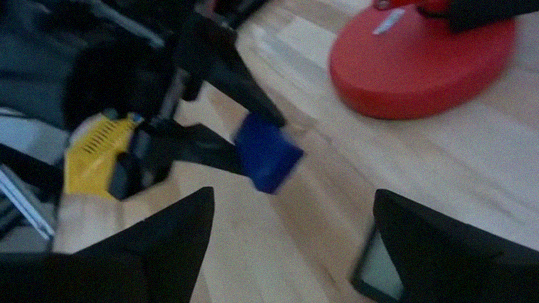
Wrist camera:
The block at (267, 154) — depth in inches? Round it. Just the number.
6
